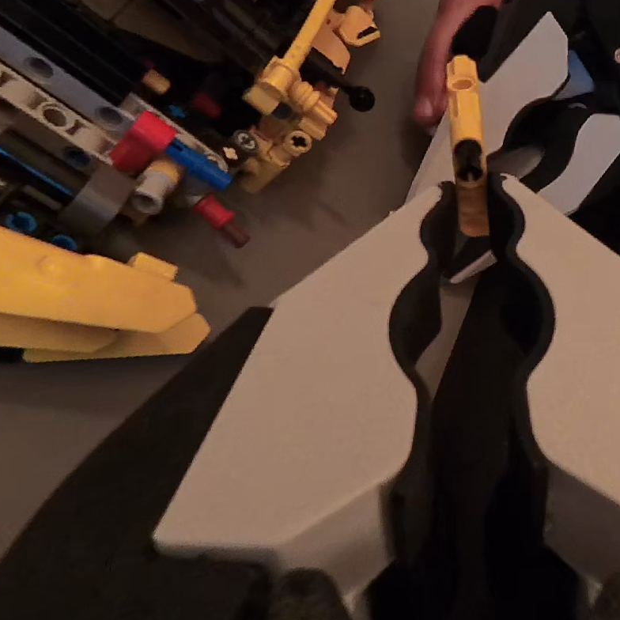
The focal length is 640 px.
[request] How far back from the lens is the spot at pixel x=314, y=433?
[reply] 7.9 cm
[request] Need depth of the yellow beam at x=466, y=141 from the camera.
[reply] 12.7 cm
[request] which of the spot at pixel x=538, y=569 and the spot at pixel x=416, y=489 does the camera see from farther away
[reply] The spot at pixel x=538, y=569
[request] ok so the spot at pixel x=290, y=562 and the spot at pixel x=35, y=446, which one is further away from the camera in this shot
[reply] The spot at pixel x=35, y=446
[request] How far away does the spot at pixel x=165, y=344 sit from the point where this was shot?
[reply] 16.6 cm
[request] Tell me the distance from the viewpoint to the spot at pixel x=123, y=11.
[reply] 15.2 cm
